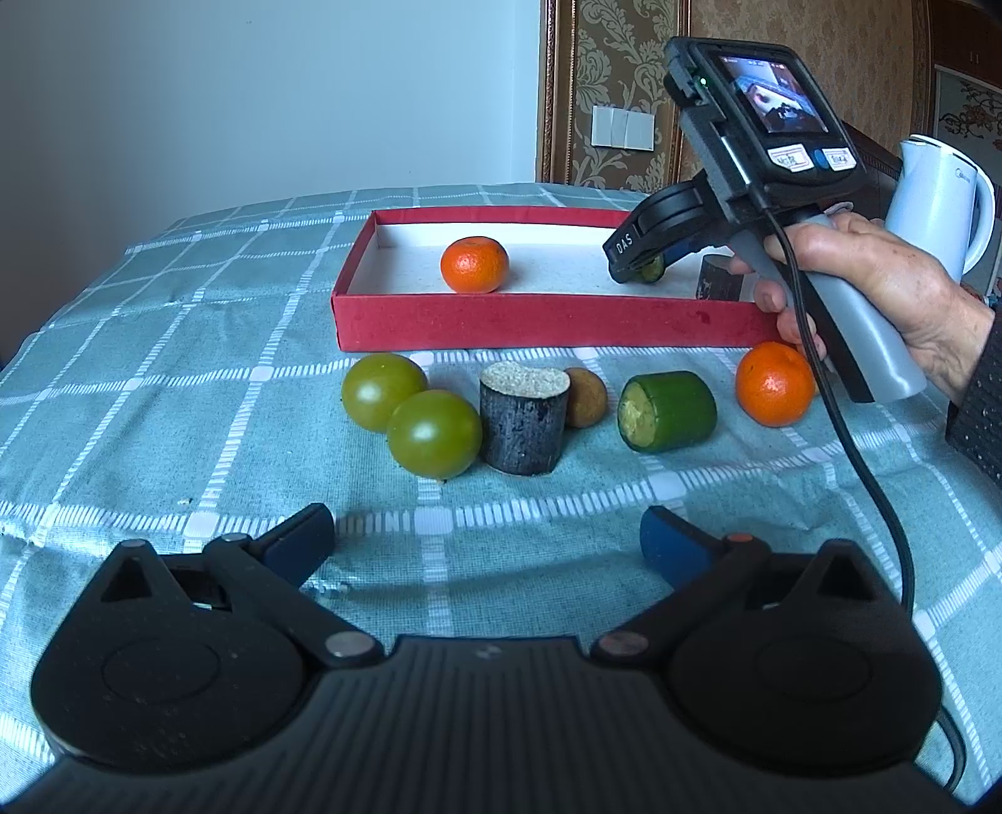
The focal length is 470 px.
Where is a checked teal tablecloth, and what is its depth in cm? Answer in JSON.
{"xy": [157, 389], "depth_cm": 21.9}
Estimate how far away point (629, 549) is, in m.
0.153
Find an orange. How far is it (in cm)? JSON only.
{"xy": [774, 386], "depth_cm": 19.3}
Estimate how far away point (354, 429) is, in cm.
19.8
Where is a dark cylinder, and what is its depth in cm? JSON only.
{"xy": [717, 282], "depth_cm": 28.4}
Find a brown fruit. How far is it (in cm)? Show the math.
Location: (586, 407)
Edges: (586, 368), (588, 427)
Span in pixels = √((588 - 586)² + (427 - 368)²) = 59 px
Real span ≈ 2.5 cm
Distance = focal length · real span / span in pixels = 470 · 2.5 / 59 = 19.9 cm
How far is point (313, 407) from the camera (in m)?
0.212
